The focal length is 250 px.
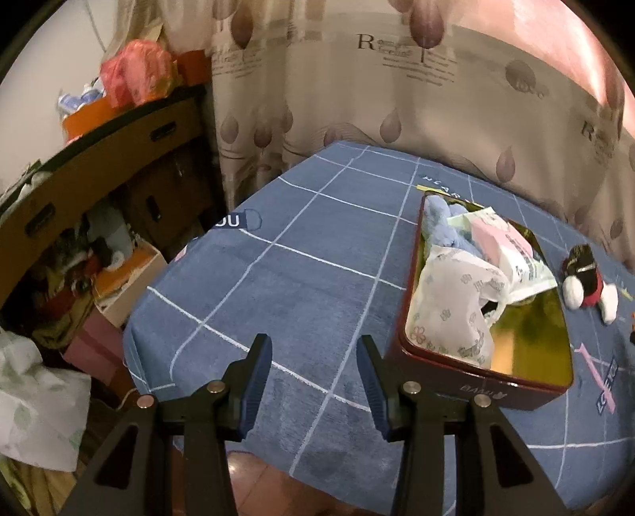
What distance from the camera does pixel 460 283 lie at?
0.157m

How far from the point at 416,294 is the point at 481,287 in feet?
0.169

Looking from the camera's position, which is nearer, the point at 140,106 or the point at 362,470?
the point at 362,470

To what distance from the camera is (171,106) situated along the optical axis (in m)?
0.499

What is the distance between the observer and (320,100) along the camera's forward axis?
0.495 m

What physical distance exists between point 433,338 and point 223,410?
144 mm

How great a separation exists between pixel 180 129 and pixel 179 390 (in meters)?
0.699

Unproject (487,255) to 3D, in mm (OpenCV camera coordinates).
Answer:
(171, -5, 203)

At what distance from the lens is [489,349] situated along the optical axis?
132mm

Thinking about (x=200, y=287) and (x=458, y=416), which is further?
(x=200, y=287)

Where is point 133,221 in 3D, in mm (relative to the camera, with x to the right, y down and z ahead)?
(-616, -135, 644)

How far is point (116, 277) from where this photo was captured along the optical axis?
578 millimetres

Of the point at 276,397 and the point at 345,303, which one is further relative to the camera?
the point at 345,303

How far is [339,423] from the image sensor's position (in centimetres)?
13.7

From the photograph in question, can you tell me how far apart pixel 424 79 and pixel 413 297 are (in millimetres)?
470

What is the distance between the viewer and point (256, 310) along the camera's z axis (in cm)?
20.6

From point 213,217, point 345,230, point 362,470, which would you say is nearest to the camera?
point 362,470

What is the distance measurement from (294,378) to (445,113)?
54.0 centimetres

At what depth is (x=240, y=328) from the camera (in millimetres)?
192

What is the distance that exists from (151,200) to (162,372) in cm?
62.6

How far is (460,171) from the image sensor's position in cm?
46.2

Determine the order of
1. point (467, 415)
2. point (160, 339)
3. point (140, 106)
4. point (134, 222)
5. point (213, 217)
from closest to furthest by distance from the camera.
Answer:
1. point (467, 415)
2. point (160, 339)
3. point (140, 106)
4. point (134, 222)
5. point (213, 217)

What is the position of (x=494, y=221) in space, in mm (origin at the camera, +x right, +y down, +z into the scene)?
(196, -44, 217)
